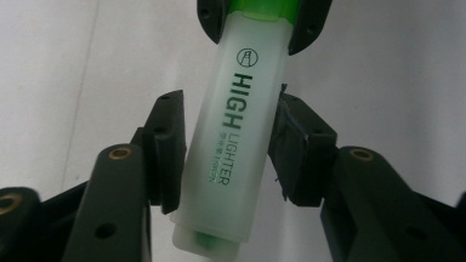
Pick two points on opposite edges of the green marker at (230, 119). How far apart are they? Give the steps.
True size ≈ 2.1 cm
Edge pixels: (201, 113), (271, 128)
Size in the image = sqrt((271 - 201)^2 + (128 - 113)^2) = 72 px
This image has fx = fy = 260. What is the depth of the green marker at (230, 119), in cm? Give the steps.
Depth = focal length * true size / size in the image = 260 * 2.1 / 72 = 7.6 cm
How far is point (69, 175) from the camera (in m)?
0.14
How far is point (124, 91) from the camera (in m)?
0.15
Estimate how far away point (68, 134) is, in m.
0.15
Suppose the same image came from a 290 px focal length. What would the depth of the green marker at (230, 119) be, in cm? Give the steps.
Depth = focal length * true size / size in the image = 290 * 2.1 / 72 = 8.5 cm
